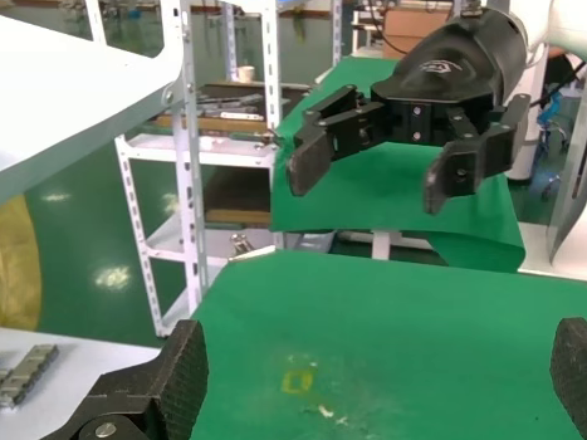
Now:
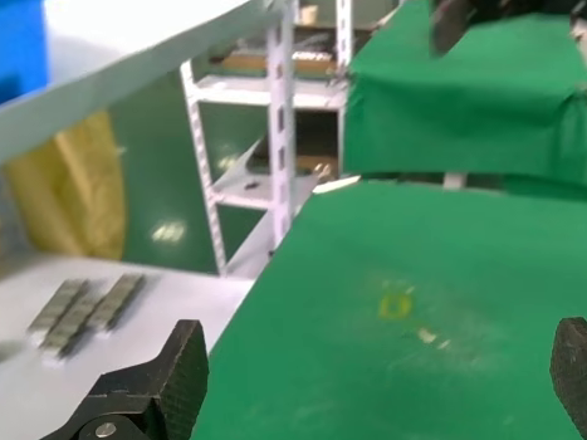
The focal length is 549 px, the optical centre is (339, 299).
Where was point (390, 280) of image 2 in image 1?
[295, 354]
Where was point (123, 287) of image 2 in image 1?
[34, 359]
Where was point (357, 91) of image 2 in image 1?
[283, 154]
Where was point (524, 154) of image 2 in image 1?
[445, 213]
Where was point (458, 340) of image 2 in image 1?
[354, 415]
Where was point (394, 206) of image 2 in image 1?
[306, 276]
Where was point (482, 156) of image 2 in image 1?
[405, 215]
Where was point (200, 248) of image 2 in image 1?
[136, 300]
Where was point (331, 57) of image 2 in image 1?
[261, 118]
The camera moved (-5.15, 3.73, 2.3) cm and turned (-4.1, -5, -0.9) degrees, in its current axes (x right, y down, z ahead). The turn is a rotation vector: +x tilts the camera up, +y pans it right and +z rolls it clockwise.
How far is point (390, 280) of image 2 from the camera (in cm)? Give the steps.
Match in image 1: (295, 354)
Lens distortion: small
Corrected for the turn = (295, 354) rotated by (4.1, 5, 0.9) degrees = (343, 314)
Parallax in x = 343 - 390 = -47 px
Pixels from centre = 343 - 339 = 4 px
Depth = (focal length * move right - pixels from centre * move ahead) / parallax = (549 * (-5.15) - 4 * 2.3) / (-47) = (-2827.35 - 9.2) / (-47) = -2836.55 / (-47) = 60.4 cm
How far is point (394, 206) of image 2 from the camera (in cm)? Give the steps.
Match in image 1: (306, 276)
Lens distortion: small
Corrected for the turn = (306, 276) rotated by (4.1, 5, 0.9) degrees = (355, 236)
Parallax in x = 355 - 394 = -39 px
Pixels from centre = 355 - 339 = 16 px
Depth = (focal length * move right - pixels from centre * move ahead) / parallax = (549 * (-5.15) - 16 * 2.3) / (-39) = (-2827.35 - 36.8) / (-39) = -2864.15 / (-39) = 73.4 cm
